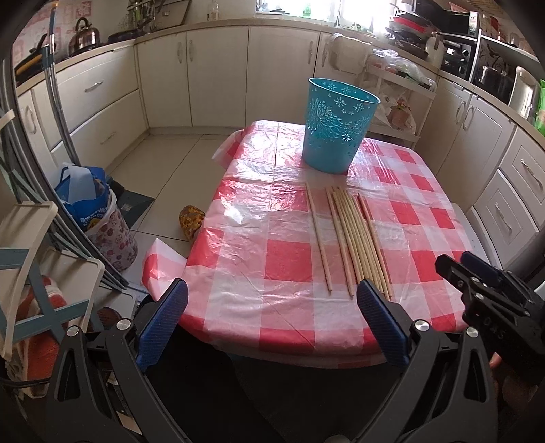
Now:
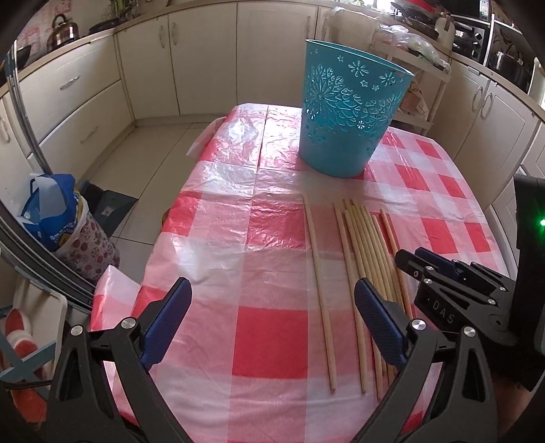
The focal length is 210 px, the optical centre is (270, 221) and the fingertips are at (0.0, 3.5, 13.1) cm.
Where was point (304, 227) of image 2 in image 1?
[306, 200]
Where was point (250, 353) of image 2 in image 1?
[275, 265]
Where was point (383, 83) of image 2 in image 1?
[355, 110]
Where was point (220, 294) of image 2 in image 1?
[255, 232]
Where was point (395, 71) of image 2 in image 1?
[363, 102]
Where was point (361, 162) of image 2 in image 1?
[344, 163]
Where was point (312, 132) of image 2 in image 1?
[311, 142]
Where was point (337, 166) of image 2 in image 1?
[327, 165]
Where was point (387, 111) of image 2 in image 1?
[360, 127]
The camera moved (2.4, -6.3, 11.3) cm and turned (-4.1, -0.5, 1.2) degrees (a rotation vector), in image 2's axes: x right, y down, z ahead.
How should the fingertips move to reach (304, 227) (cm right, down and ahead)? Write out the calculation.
Match in image 1: (306, 200)
Lens distortion: small
Without the rotation = (306, 200) rotated by (4.1, 0.5, -1.2) degrees = (308, 184)
Parallax in y = 184 - 227 = -43 px
Pixels from centre = 184 - 221 = -37 px
Depth = (focal length * move down - pixels from centre * move ahead) / parallax = (210 * (-6.3) - (-37) * 11.3) / (-43) = (-1323 - (-418.1)) / (-43) = -904.9 / (-43) = 21.0 cm
Right of the camera = (x - centre x) * depth / focal length = (304 - 270) * 21.0 / 210 = 3.4 cm
Down from the camera = (y - centre y) * depth / focal length = (227 - 221) * 21.0 / 210 = 0.6 cm
Offset = (right, down, depth) - fingertips = (3.4, 0.6, 21.0) - (0.0, 3.5, 13.1) = (3.4, -2.9, 7.9) cm
Between the fingers? no
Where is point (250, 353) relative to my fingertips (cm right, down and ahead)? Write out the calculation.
Match in image 1: (275, 265)
Lens distortion: too large to triangulate
Depth ~ 13.2 cm
Right of the camera ~ -1.5 cm
Down from the camera ~ 9.7 cm
Offset = (right, down, depth) - fingertips = (-1.5, 9.7, 13.2) - (0.0, 3.5, 13.1) = (-1.5, 6.2, 0.1) cm
Between the fingers? no
